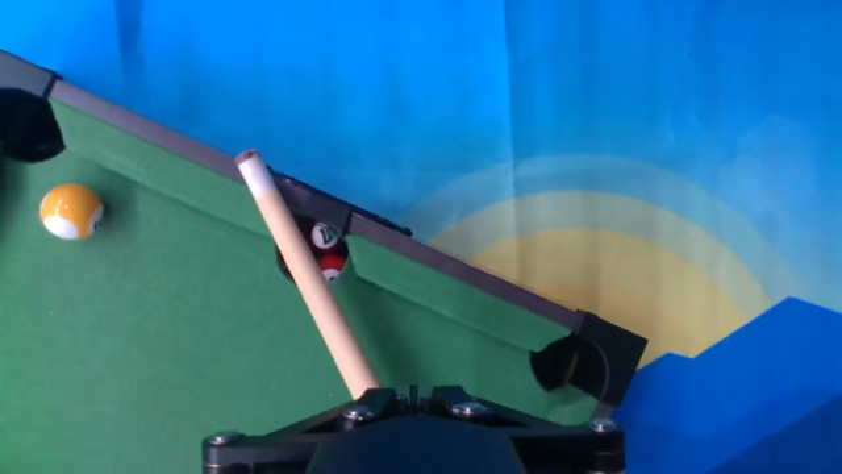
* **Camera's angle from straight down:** 7 deg
